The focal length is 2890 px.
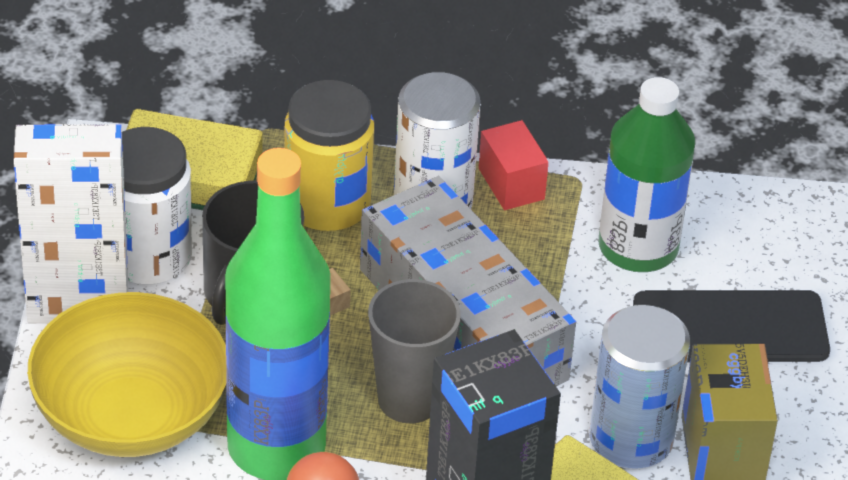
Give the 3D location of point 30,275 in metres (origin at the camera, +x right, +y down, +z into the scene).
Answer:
(-0.308, 0.028, 2.260)

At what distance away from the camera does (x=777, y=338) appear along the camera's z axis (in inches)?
91.08

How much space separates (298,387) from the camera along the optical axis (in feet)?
6.980

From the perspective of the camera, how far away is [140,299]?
225.8cm

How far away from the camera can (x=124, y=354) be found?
7.440 feet

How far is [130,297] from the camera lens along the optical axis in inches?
88.83

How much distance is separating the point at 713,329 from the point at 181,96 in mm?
1582

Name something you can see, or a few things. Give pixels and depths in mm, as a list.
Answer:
- box [70, 215]: 2215 mm
- bowl [128, 373]: 2262 mm

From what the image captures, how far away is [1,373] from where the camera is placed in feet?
11.261

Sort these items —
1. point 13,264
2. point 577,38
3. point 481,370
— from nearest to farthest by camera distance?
point 481,370 → point 13,264 → point 577,38

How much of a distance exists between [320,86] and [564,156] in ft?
4.639

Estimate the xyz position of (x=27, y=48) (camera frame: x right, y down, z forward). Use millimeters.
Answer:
(-525, -254, 3830)

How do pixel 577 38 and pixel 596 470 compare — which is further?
pixel 577 38

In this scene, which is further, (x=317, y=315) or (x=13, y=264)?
(x=13, y=264)

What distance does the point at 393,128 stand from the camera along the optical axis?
375.4cm

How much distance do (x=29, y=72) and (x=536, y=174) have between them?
1539mm

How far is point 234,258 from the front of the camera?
2084mm

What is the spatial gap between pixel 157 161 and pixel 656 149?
0.393m
